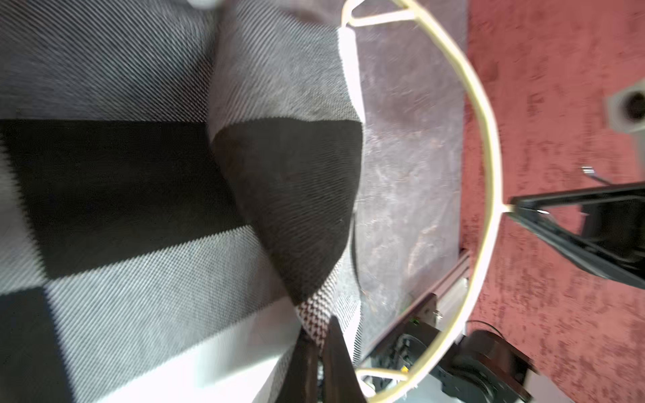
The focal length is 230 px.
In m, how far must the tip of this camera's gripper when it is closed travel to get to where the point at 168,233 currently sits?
0.11

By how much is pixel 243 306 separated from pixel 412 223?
11.55 inches

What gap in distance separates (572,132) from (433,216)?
29.3cm

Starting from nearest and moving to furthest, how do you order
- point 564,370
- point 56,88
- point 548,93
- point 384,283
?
point 56,88, point 384,283, point 548,93, point 564,370

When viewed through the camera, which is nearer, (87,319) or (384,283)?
(87,319)

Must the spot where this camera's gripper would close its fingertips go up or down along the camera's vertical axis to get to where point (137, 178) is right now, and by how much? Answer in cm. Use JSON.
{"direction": "up", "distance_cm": 6.2}

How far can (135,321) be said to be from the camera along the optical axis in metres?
0.14

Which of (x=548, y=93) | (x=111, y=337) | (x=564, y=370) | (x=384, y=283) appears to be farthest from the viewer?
(x=564, y=370)

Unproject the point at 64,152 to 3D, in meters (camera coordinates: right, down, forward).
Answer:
(-0.128, -0.022, 0.112)

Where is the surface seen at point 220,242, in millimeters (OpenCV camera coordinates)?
(-74, 30, 168)

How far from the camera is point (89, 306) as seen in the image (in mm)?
124

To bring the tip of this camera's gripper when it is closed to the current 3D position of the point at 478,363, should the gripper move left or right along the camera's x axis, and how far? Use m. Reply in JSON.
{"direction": "right", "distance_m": 0.190}

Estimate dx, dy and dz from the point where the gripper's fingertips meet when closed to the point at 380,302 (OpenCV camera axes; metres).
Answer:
(0.089, 0.092, 0.239)

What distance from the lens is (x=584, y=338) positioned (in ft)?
1.50

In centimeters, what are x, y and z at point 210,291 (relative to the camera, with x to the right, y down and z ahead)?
(-8.1, 6.4, 16.6)

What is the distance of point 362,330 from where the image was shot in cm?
31.1

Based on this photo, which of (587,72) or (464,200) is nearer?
(587,72)

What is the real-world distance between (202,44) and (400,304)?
15.88 inches

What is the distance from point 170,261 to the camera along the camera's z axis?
14.8 centimetres

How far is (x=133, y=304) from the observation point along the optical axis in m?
0.14

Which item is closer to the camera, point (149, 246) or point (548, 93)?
point (149, 246)

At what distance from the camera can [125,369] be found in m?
0.14

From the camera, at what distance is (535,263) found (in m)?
0.49

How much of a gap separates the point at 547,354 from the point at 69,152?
0.82 m

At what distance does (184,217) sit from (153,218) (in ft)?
0.06

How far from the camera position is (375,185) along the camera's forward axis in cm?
30.0
